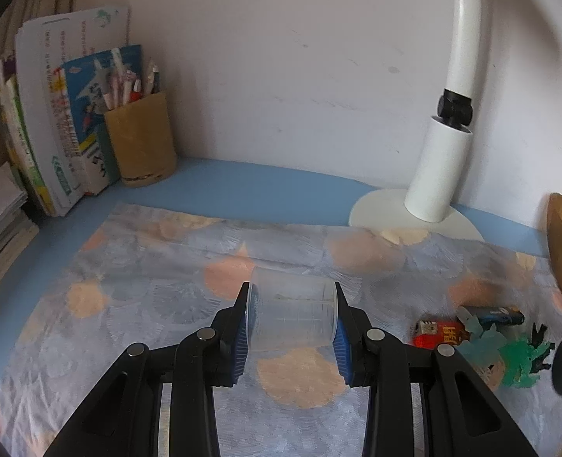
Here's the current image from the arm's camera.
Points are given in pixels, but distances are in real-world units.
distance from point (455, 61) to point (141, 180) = 400 millimeters
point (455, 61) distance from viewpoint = 131 millimeters
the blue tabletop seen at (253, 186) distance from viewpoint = 301 millimeters
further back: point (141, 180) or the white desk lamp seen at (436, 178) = point (141, 180)
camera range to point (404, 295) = 157 millimeters
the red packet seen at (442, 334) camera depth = 127 millimeters
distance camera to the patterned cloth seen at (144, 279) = 180 millimeters
